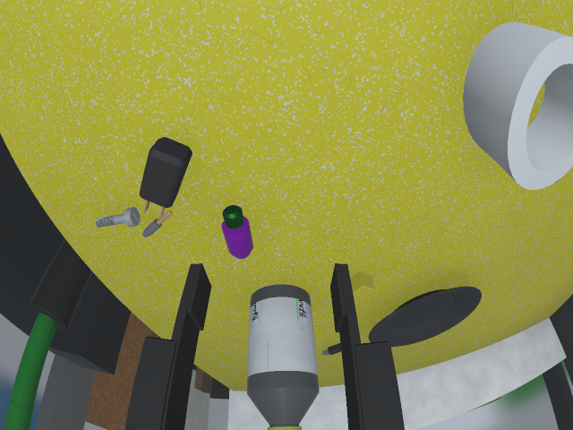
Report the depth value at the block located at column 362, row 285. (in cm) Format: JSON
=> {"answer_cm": 24.0}
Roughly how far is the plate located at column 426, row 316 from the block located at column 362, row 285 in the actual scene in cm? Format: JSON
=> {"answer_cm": 18.5}
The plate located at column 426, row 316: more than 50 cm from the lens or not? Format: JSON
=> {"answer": false}
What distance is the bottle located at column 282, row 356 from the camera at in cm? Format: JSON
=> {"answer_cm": 20.4}
